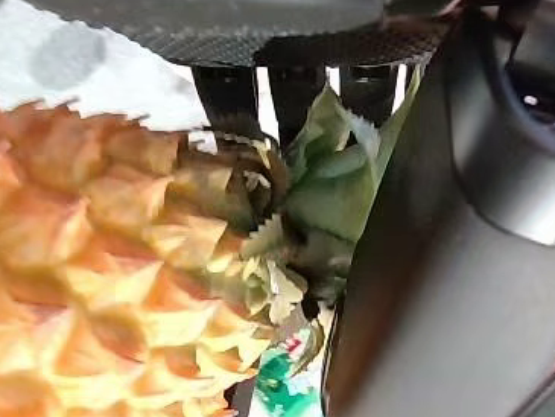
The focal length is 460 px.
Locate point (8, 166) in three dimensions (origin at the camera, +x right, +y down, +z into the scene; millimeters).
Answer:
(-51, -8, 96)

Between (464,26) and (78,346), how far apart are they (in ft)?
0.277

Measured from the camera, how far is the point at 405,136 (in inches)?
2.37

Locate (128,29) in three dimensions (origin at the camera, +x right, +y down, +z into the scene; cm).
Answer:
(-2.2, -2.6, 7.1)

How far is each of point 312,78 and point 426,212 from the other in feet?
0.252

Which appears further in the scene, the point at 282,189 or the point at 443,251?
the point at 282,189

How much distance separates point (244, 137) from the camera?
0.121m

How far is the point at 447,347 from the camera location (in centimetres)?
6.0

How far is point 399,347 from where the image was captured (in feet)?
0.212

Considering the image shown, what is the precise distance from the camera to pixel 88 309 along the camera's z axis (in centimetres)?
9.2

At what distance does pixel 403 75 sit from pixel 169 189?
67 millimetres

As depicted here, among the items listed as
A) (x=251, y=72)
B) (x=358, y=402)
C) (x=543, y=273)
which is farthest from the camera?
(x=251, y=72)

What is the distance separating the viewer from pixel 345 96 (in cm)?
13.0

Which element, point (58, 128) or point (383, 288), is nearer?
point (383, 288)

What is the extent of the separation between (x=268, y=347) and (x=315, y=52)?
6.2cm

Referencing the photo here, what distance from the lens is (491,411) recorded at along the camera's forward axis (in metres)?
0.067

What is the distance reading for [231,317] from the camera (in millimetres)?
97

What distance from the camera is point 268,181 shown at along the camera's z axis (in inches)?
4.18

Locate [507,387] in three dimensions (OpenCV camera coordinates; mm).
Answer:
(32, 25, 62)

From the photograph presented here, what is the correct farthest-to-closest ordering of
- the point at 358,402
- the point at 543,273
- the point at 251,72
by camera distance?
the point at 251,72
the point at 358,402
the point at 543,273

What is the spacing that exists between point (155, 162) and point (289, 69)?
0.118ft

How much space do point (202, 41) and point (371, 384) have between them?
0.066m

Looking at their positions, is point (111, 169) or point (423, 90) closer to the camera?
point (423, 90)
